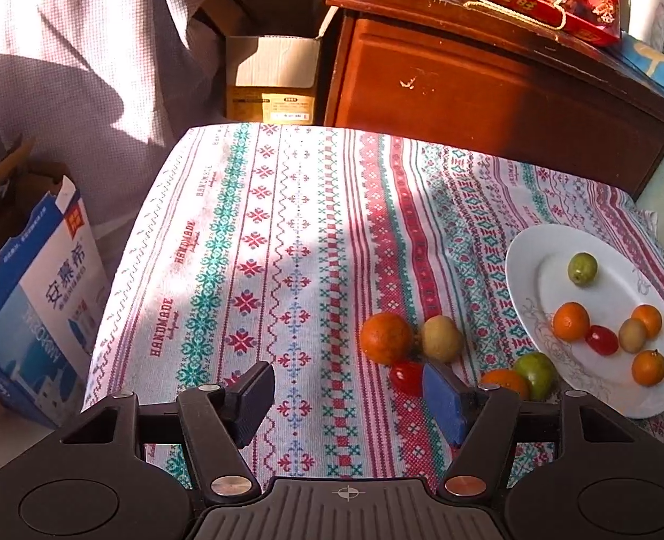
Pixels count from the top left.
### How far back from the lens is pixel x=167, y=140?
47.9 centimeters

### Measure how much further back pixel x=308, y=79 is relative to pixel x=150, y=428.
40.4 centimeters

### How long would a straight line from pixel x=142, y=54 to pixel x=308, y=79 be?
21.9 centimeters

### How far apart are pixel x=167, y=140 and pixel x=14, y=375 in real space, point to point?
34.9 centimeters

